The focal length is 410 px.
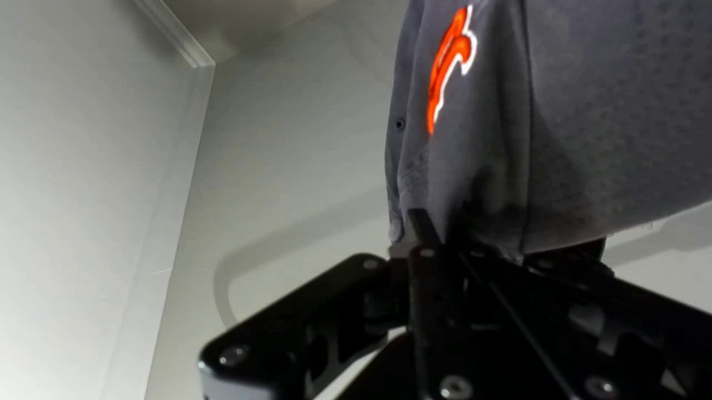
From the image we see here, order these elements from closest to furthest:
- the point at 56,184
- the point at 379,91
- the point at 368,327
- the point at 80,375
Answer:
the point at 368,327 < the point at 80,375 < the point at 56,184 < the point at 379,91

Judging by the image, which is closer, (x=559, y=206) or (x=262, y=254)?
(x=559, y=206)

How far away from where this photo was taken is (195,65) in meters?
1.527

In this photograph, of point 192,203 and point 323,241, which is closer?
point 323,241

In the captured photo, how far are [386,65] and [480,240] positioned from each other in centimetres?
105.8

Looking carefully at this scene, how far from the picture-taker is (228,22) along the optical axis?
4.885 ft

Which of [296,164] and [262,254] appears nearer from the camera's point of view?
[262,254]

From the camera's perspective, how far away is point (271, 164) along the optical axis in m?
1.085

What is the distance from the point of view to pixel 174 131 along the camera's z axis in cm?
127.0

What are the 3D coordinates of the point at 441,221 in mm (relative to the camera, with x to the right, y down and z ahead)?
(31, 8, 155)

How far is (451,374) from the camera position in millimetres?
72

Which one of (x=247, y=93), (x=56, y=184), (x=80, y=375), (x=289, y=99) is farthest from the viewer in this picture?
(x=247, y=93)

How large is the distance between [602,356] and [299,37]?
152.2 centimetres

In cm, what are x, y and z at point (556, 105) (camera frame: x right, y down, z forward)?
(5.9, -2.9, 12.2)

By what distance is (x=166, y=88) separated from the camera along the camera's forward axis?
131.3 cm

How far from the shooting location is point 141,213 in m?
1.034

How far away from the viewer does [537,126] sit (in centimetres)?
12.7

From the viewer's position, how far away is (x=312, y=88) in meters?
1.218

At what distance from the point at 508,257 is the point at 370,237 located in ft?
2.236

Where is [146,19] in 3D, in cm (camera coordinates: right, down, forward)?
(-71.1, -60.8, 136.1)

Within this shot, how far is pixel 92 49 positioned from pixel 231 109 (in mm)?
401

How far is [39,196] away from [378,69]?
0.842 m

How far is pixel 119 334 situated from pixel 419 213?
923mm
